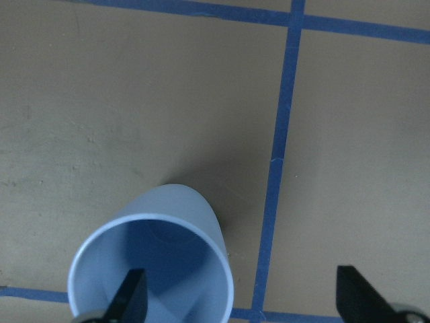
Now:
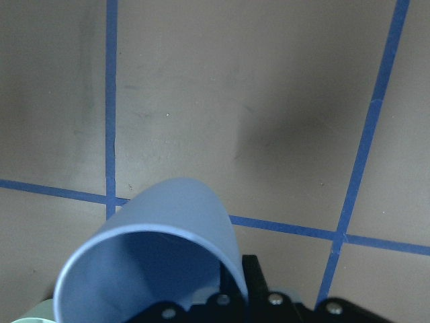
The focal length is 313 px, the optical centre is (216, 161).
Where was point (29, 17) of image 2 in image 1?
out of view
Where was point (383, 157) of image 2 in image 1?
[292, 220]
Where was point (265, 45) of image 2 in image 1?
[148, 102]
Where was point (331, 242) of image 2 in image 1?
[247, 321]
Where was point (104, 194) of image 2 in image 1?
out of view
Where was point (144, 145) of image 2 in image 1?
[15, 220]
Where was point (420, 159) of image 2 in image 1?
[331, 220]
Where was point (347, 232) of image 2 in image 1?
[264, 309]
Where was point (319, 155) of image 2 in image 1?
[222, 221]
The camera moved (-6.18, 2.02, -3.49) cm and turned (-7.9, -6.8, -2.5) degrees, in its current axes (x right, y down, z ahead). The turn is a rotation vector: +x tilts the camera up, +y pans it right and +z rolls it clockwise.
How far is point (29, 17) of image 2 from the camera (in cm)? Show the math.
Match in image 1: out of view, so can't triangulate
Depth by eye ≈ 28.0 cm
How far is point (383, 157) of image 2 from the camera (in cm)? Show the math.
Match in image 1: (292, 220)
Lens distortion: small
Corrected for the turn = (292, 220) rotated by (7.9, 6.8, 2.5) degrees = (329, 182)
Disparity in x = 329 - 383 = -54 px
Pixels from centre = 329 - 216 = 113 px
Depth = (focal length × move right - pixels from centre × move ahead) / disparity = (313 × (-6.18) - 113 × (-3.49)) / (-54) = (-1934.34 - (-394.37)) / (-54) = -1539.97 / (-54) = 28.5 cm
